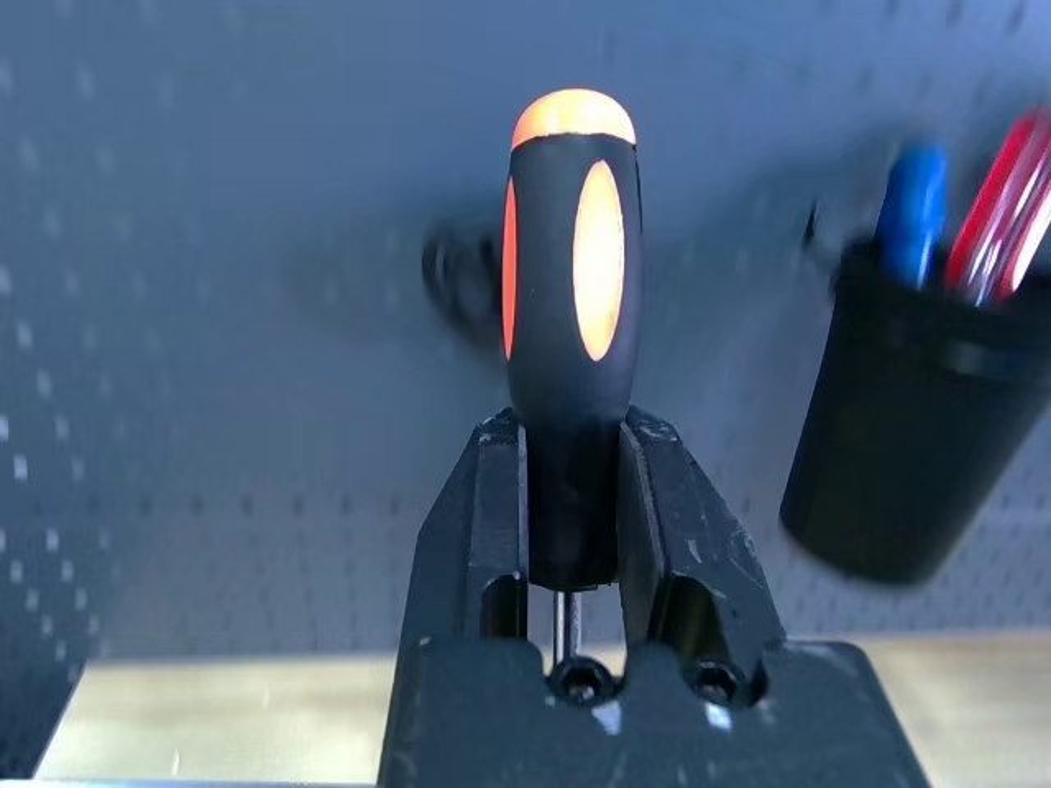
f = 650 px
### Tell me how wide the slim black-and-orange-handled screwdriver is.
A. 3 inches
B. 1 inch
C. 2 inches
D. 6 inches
B. 1 inch

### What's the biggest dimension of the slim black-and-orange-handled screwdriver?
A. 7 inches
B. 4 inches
B. 4 inches

